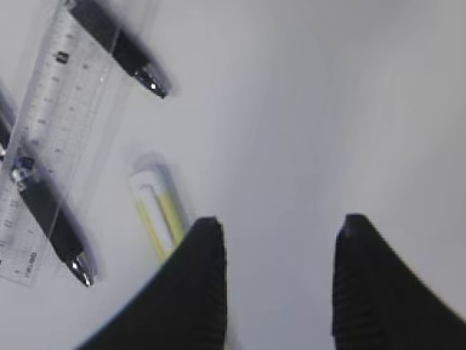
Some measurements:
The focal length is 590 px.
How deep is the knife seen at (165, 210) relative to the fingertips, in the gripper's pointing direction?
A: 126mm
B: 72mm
A

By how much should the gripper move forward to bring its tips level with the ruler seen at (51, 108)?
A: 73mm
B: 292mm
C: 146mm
C

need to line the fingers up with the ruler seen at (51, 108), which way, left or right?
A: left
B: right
A

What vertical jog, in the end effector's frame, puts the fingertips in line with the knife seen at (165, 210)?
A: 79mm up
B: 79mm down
B

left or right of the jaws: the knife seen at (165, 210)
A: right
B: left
B

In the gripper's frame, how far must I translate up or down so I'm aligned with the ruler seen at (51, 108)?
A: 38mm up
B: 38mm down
B

